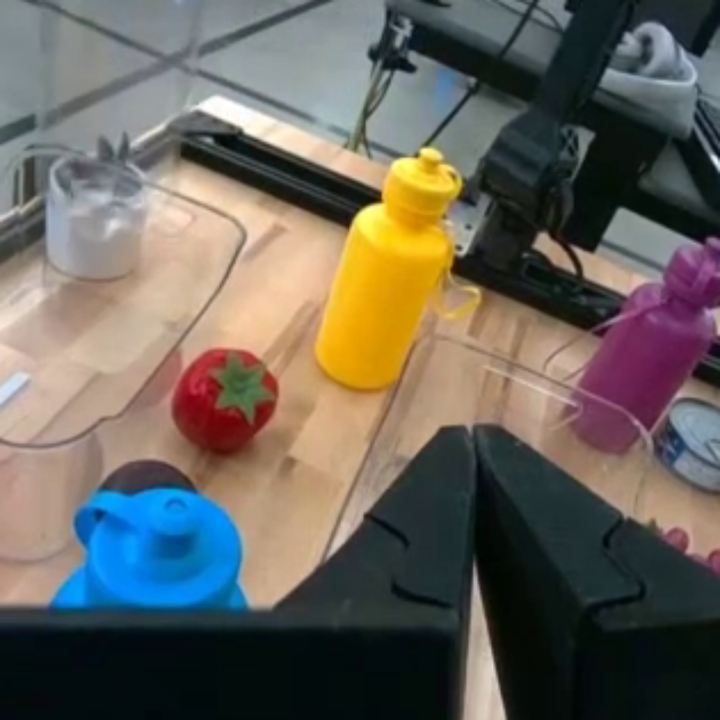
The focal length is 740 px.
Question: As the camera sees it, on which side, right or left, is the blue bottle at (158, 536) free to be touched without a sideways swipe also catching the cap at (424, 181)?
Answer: left

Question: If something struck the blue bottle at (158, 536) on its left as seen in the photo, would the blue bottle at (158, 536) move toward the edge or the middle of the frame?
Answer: the middle

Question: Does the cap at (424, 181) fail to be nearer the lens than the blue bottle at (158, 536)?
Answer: yes

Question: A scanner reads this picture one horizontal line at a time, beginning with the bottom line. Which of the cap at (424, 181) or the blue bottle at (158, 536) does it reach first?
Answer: the blue bottle

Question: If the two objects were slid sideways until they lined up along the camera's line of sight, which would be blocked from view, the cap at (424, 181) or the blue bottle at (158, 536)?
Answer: the cap

